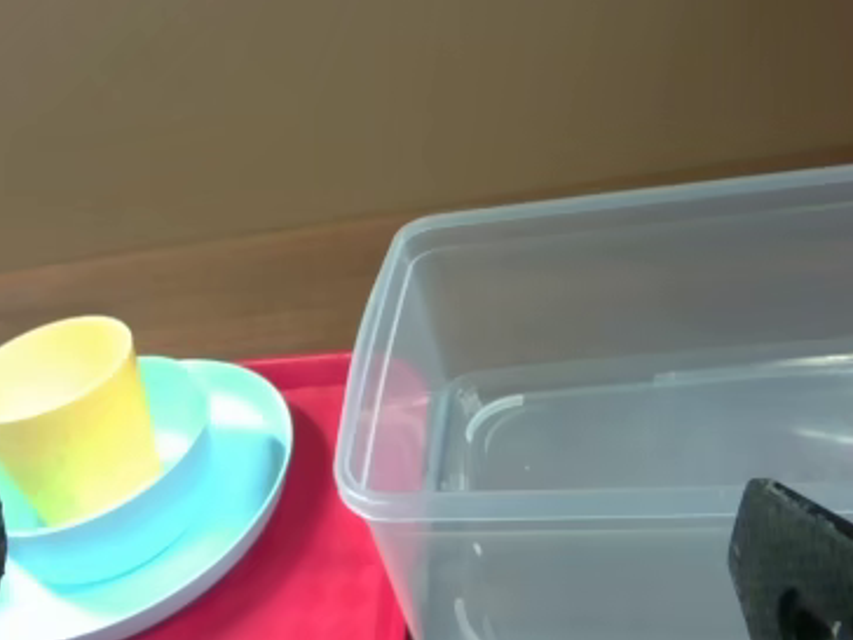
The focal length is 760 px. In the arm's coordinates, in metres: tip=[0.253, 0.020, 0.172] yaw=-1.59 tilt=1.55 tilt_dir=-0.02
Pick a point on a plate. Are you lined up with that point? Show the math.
Plate: at (50, 620)
Going straight down, the gripper lands: below the image
Error right in the image ~ -0.165 m
Error up in the image ~ 0.137 m
Image right, in the arm's axes = (cos(yaw), sin(yaw)) = (cos(-1.59), sin(-1.59)) = (-0.019, -1.000)
Image up, in the arm's axes = (-sin(yaw), cos(yaw)) = (1.000, -0.019)
Move = error right * image right + error up * image up = -0.165 * (-0.019, -1.000) + 0.137 * (1.000, -0.019) = (0.140, 0.162) m
Goal = tip + move = (0.253, 0.020) + (0.140, 0.162) = (0.393, 0.182) m
Distance to move = sqrt(0.140**2 + 0.162**2) = 0.214 m
Lined up (within 0.02 m)? 0.214 >= 0.02, so no
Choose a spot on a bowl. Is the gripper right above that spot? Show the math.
Bowl: at (85, 552)
Going straight down, the gripper lands: below the image
Error right in the image ~ -0.145 m
Error up in the image ~ 0.146 m
Image right, in the arm's axes = (cos(yaw), sin(yaw)) = (cos(-1.59), sin(-1.59)) = (-0.019, -1.000)
Image up, in the arm's axes = (-sin(yaw), cos(yaw)) = (1.000, -0.019)
Move = error right * image right + error up * image up = -0.145 * (-0.019, -1.000) + 0.146 * (1.000, -0.019) = (0.149, 0.142) m
Goal = tip + move = (0.253, 0.020) + (0.149, 0.142) = (0.402, 0.162) m
Distance to move = sqrt(0.149**2 + 0.142**2) = 0.206 m
Lined up (within 0.02 m)? 0.206 >= 0.02, so no
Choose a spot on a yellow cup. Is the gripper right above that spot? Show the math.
Yellow cup: at (55, 409)
Going straight down, the gripper lands: below the image
Error right in the image ~ -0.144 m
Error up in the image ~ 0.167 m
Image right, in the arm's axes = (cos(yaw), sin(yaw)) = (cos(-1.59), sin(-1.59)) = (-0.019, -1.000)
Image up, in the arm's axes = (-sin(yaw), cos(yaw)) = (1.000, -0.019)
Move = error right * image right + error up * image up = -0.144 * (-0.019, -1.000) + 0.167 * (1.000, -0.019) = (0.170, 0.141) m
Goal = tip + move = (0.253, 0.020) + (0.170, 0.141) = (0.423, 0.161) m
Distance to move = sqrt(0.170**2 + 0.141**2) = 0.221 m
Lined up (within 0.02 m)? 0.221 >= 0.02, so no
